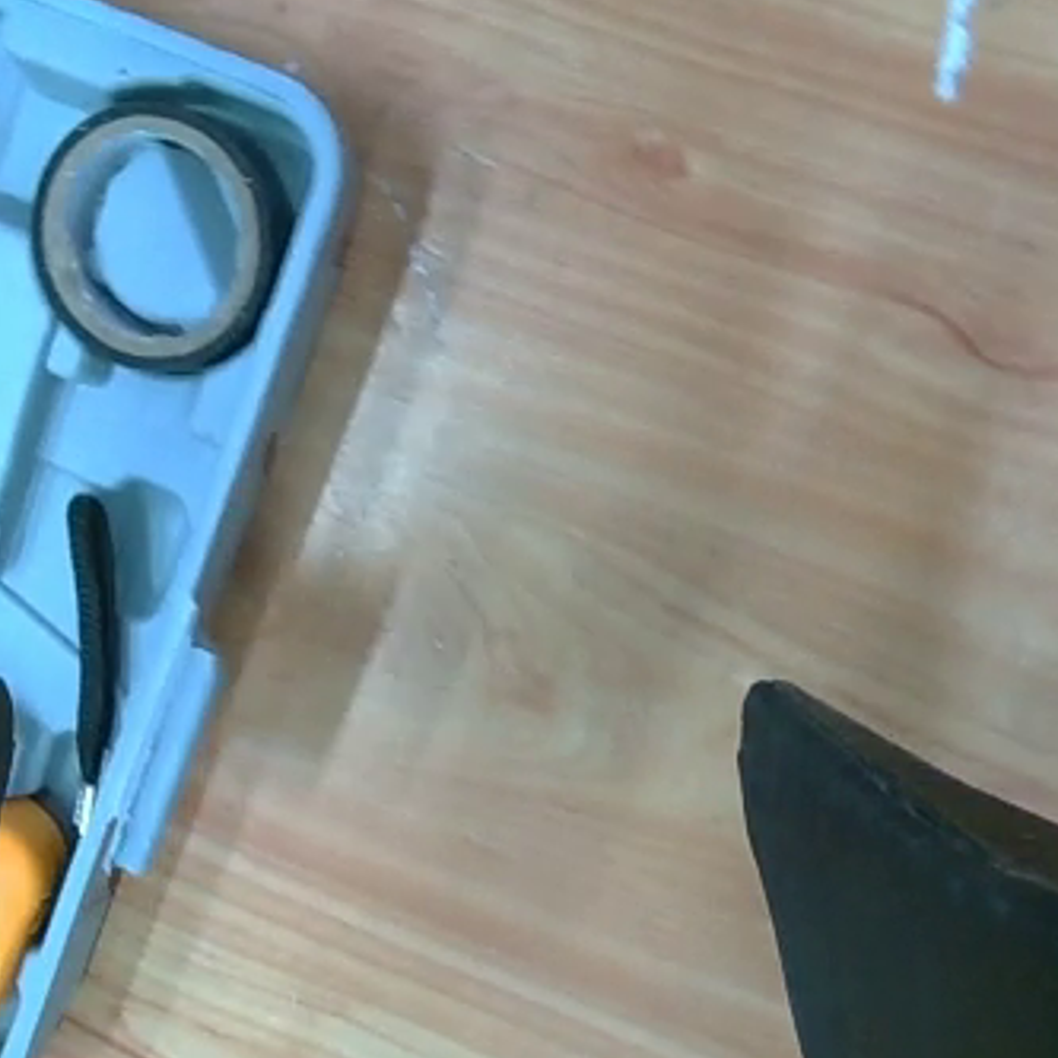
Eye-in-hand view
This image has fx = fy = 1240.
Judging by the image, how wide do you think the tape roll is? Use a full sentence. The tape roll measures 1.7in across.
